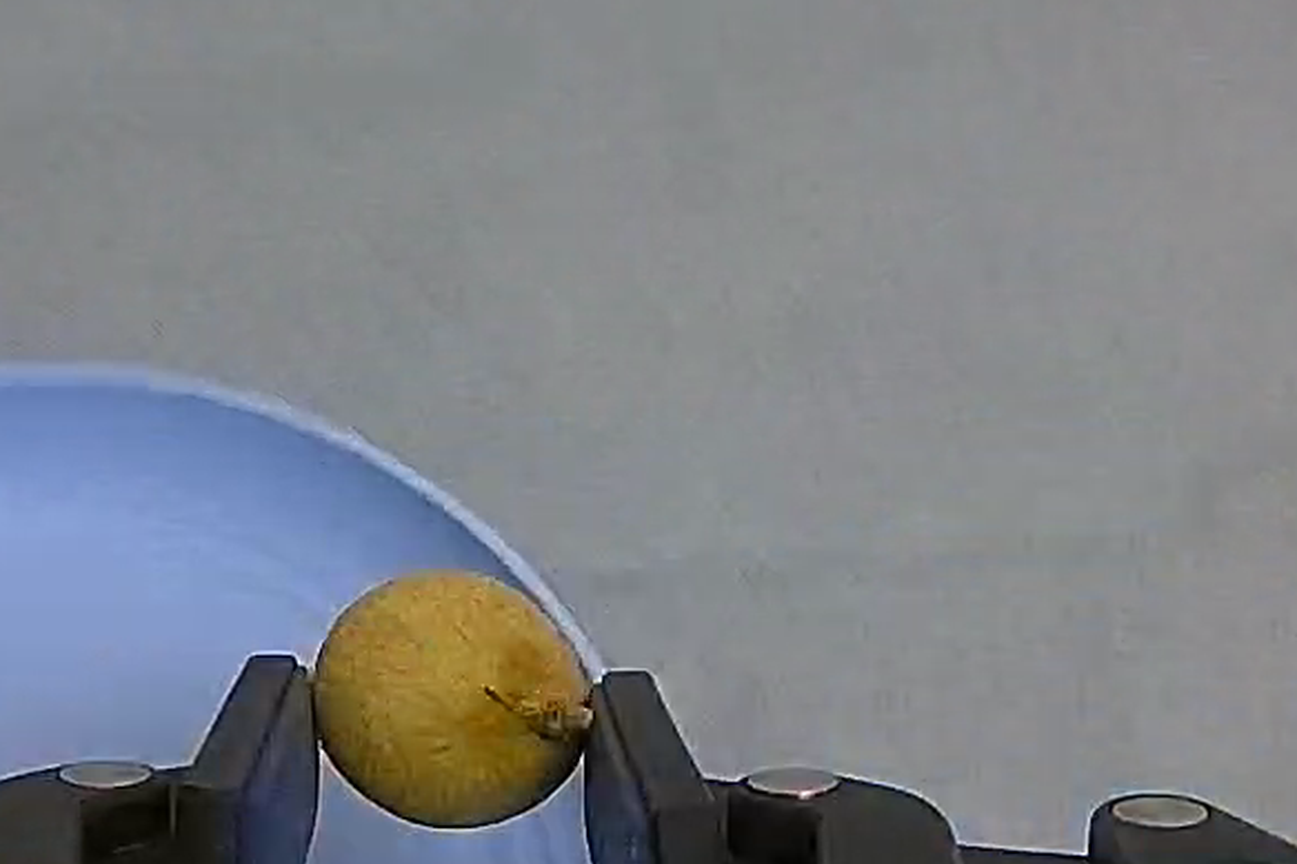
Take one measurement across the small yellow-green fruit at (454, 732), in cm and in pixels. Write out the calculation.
Physical size ≈ 2.3 cm
Edges: (444, 566), (460, 832)
Apparent size = √((460 − 444)² + (832 − 566)²) = 266 px
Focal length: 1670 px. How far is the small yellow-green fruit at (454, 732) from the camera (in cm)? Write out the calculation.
Depth = focal length × physical size / apparent size = 1670 × 2.3 / 266 = 14.4 cm
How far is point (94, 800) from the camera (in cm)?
9.8
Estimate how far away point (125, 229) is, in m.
0.34
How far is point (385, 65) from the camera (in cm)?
37.1
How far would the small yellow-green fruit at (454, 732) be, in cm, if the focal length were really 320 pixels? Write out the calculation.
Depth = focal length × physical size / apparent size = 320 × 2.3 / 266 = 2.8 cm
